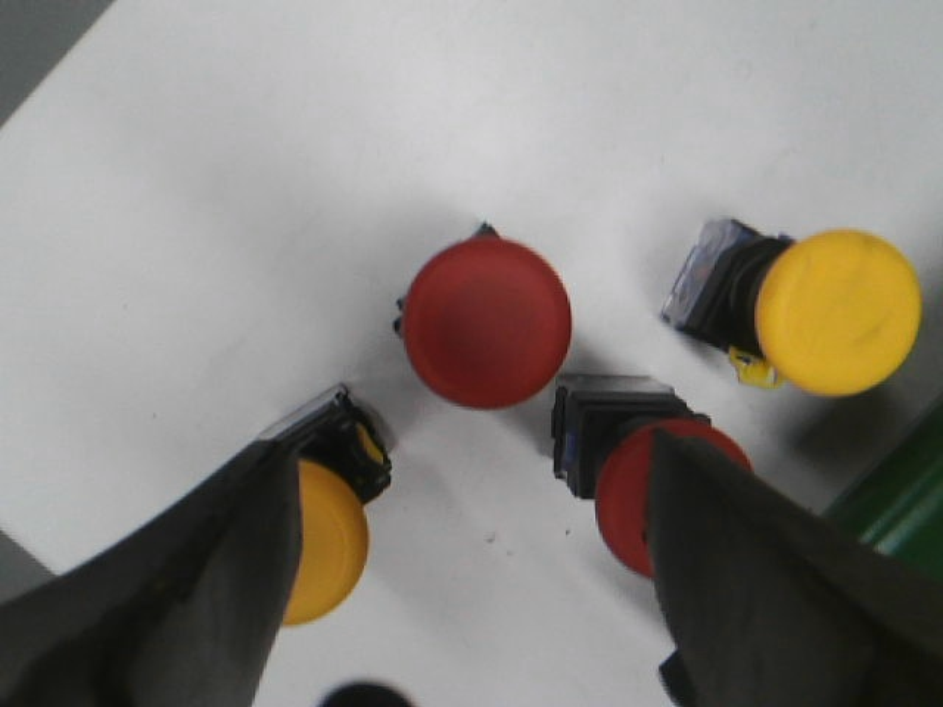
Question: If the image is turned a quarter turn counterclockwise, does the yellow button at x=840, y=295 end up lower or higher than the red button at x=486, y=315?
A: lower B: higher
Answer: B

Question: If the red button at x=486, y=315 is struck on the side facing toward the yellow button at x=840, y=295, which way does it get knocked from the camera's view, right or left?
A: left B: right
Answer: A

